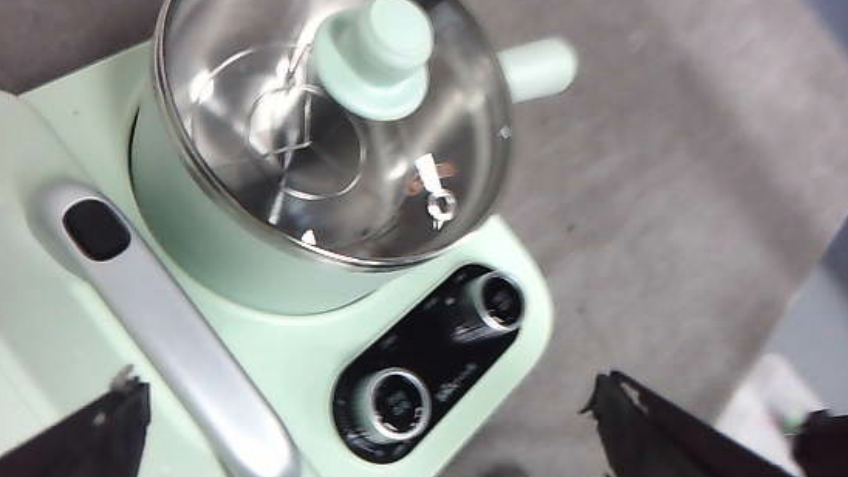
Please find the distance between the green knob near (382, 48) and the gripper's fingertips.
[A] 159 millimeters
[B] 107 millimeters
A
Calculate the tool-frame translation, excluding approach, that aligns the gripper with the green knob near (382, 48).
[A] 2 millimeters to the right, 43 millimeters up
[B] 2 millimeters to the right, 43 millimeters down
A
